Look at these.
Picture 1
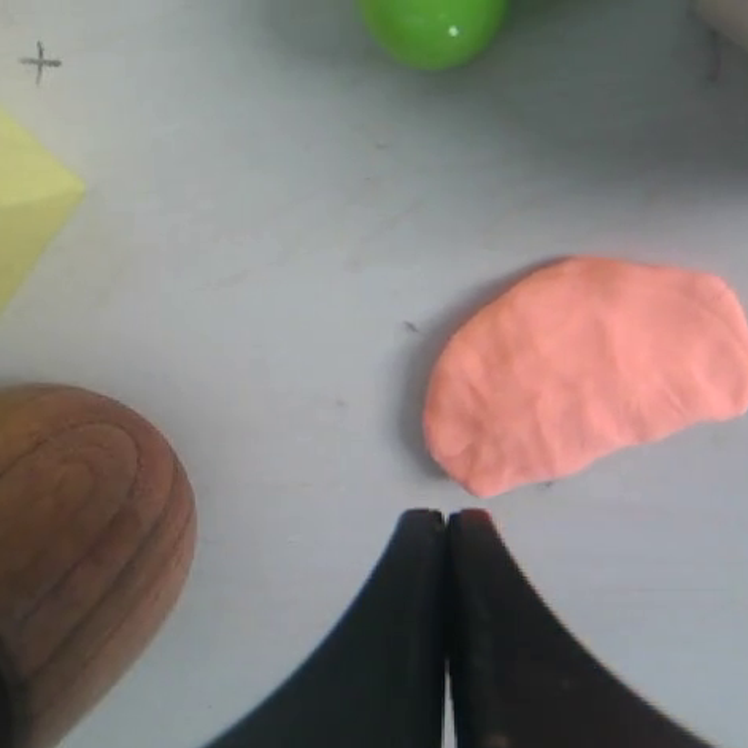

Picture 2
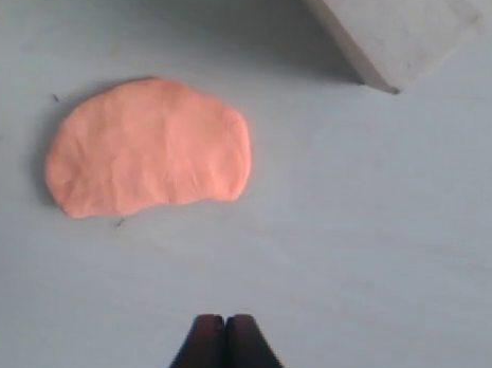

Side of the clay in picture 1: right.
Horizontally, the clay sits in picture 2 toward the left.
